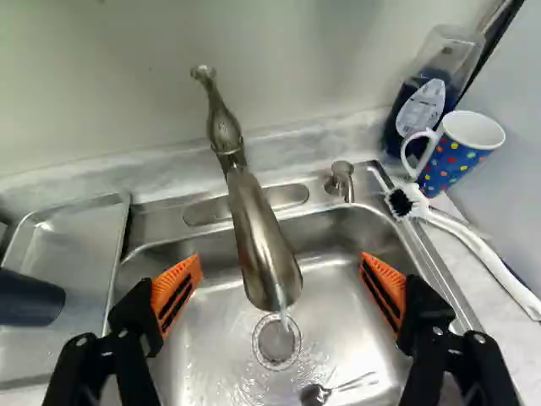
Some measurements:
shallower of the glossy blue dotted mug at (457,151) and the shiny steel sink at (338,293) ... glossy blue dotted mug
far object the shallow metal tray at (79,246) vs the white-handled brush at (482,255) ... shallow metal tray
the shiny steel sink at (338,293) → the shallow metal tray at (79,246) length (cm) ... 57.0
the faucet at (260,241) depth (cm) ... 16.3
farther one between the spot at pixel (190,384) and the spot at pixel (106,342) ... spot at pixel (190,384)
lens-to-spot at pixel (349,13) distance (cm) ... 28.1
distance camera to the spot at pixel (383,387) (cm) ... 41.6
